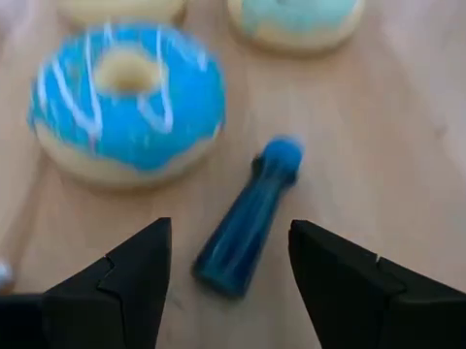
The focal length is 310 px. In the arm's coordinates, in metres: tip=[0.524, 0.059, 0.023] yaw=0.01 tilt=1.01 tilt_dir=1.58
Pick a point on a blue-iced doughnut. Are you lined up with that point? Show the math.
Blue-iced doughnut: pixel (126, 101)
Going straight down, the gripper lands at: (229, 228)
Gap right in the picture: about -0.038 m
Gap up in the picture: about 0.043 m
Picture right, in the arm's axes = (cos(yaw), sin(yaw)) = (cos(0.01), sin(0.01)) = (1.000, 0.010)
Picture up, in the arm's axes = (-sin(yaw), cos(yaw)) = (-0.010, 1.000)
Move = gap right * picture right + gap up * picture up = -0.038 * (1.000, 0.010) + 0.043 * (-0.010, 1.000) = (-0.038, 0.043) m
Target = tip + move = (0.524, 0.059) + (-0.038, 0.043) = (0.486, 0.102) m
Length of the move = sqrt((-0.038)^2 + 0.043^2) = 0.057 m
Lined up (within 0.02 m)? 0.057 >= 0.02, so no
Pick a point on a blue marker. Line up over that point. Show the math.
Blue marker: pixel (250, 220)
Going straight down, the gripper lands at: (229, 228)
Gap right in the picture: about 0.008 m
Gap up in the picture: about 0.003 m
Picture right, in the arm's axes = (cos(yaw), sin(yaw)) = (cos(0.01), sin(0.01)) = (1.000, 0.010)
Picture up, in the arm's axes = (-sin(yaw), cos(yaw)) = (-0.010, 1.000)
Move = gap right * picture right + gap up * picture up = 0.008 * (1.000, 0.010) + 0.003 * (-0.010, 1.000) = (0.008, 0.003) m
Target = tip + move = (0.524, 0.059) + (0.008, 0.003) = (0.532, 0.062) m
Length of the move = sqrt(0.008^2 + 0.003^2) = 0.009 m
Lined up to begin with (within 0.02 m)? 0.009 < 0.02, so yes
